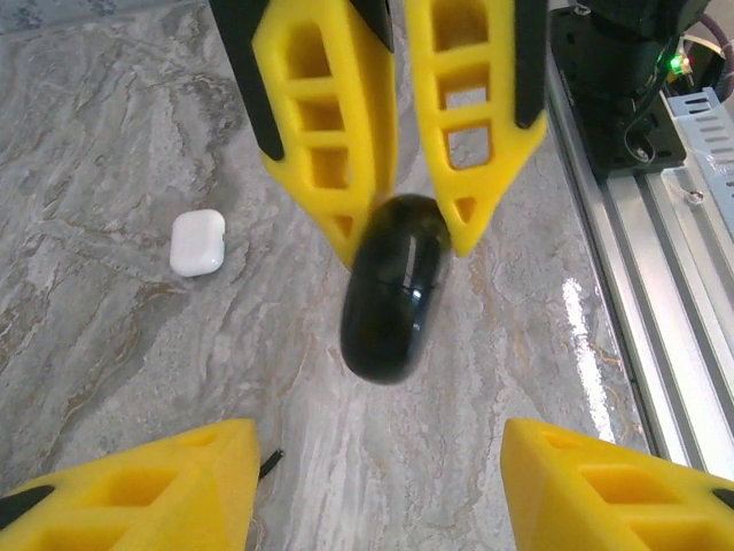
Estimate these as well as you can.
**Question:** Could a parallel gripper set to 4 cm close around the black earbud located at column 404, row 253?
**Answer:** Yes.

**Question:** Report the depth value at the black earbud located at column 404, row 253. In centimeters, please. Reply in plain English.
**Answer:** In camera coordinates, the black earbud located at column 404, row 253 has a depth of 9.9 cm.

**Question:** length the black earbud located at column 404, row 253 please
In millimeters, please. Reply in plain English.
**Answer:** The overall length of the black earbud located at column 404, row 253 works out to 45 mm.

